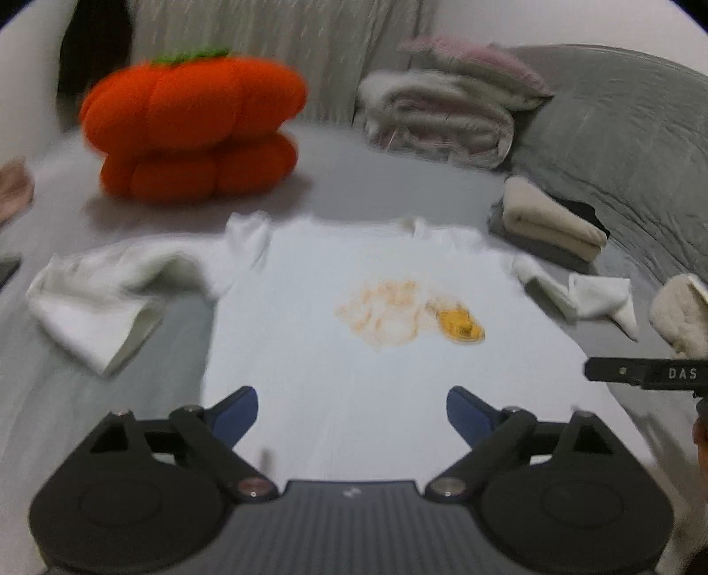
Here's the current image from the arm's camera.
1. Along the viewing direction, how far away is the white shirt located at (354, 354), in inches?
9.7
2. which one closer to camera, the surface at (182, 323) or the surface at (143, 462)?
surface at (143, 462)
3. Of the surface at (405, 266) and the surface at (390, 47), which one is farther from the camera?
surface at (390, 47)
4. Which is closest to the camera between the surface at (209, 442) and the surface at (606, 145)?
surface at (209, 442)
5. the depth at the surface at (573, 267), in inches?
18.3
